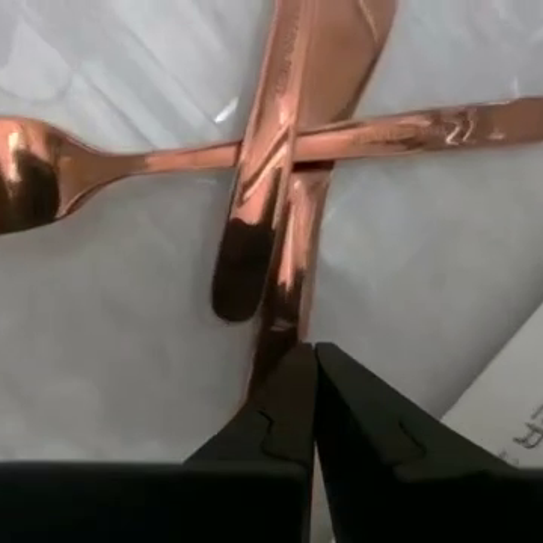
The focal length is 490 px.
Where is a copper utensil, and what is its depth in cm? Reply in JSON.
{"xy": [246, 248], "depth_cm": 11.7}
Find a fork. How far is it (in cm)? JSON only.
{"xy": [35, 171], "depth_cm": 10.6}
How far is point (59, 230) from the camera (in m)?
0.112
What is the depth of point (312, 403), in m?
0.074
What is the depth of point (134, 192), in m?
0.115
